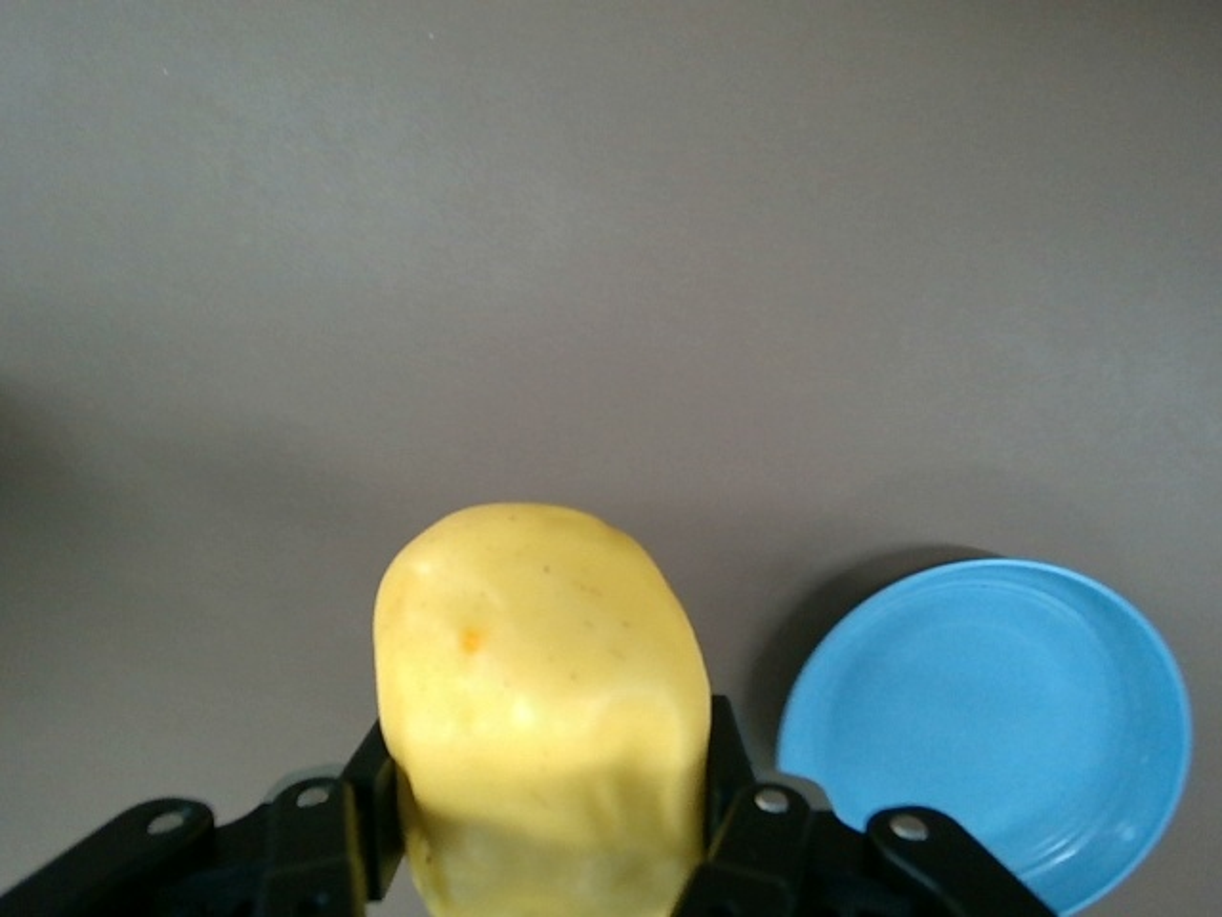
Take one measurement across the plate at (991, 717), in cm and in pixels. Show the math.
Real size ≈ 19.1 cm
Edges: (824, 638), (1181, 794)
Size in the image = √((1181 − 824)² + (794 − 638)²) = 390 px
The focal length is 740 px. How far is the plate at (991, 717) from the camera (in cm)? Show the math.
Depth = focal length × real size / size in the image = 740 × 19.1 / 390 = 36.2 cm
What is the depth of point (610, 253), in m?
0.343
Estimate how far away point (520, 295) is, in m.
0.346
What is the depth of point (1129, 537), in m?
0.362
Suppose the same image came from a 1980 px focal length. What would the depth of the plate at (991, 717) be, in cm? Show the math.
Depth = focal length × real size / size in the image = 1980 × 19.1 / 390 = 97.0 cm
